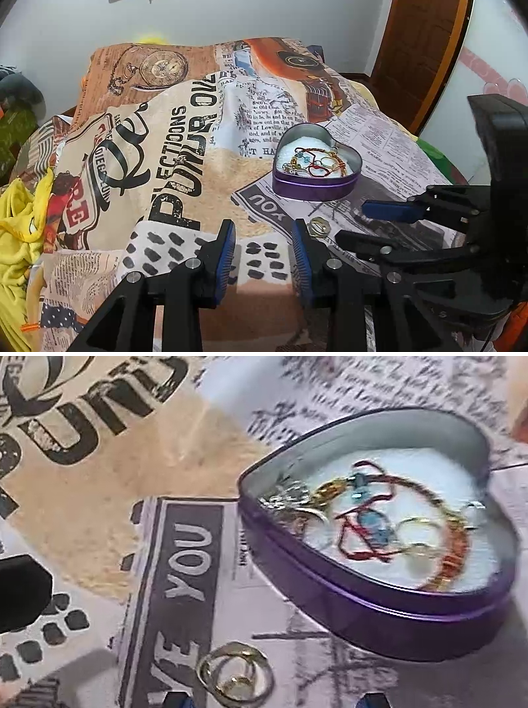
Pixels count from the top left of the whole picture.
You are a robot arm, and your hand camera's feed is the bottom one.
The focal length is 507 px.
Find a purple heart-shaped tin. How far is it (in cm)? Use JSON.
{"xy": [352, 609], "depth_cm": 15.6}
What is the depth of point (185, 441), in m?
0.223
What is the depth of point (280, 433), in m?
0.233
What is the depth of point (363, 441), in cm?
20.0
